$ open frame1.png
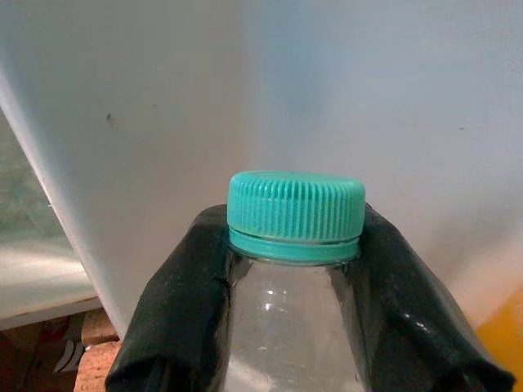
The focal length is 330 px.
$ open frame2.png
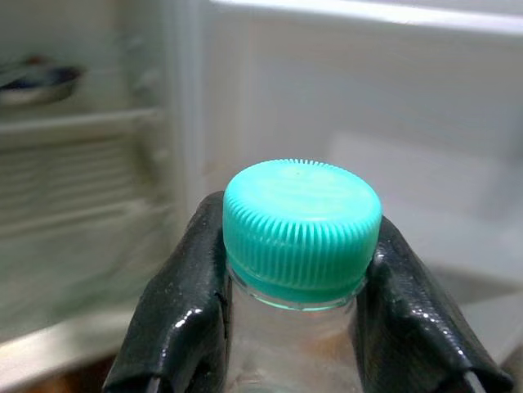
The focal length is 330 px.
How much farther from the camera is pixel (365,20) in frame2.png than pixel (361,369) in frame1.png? 16 cm
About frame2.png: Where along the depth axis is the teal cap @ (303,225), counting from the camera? 6 cm
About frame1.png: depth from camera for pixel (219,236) 7 cm
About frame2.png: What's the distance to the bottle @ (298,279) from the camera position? 6 cm
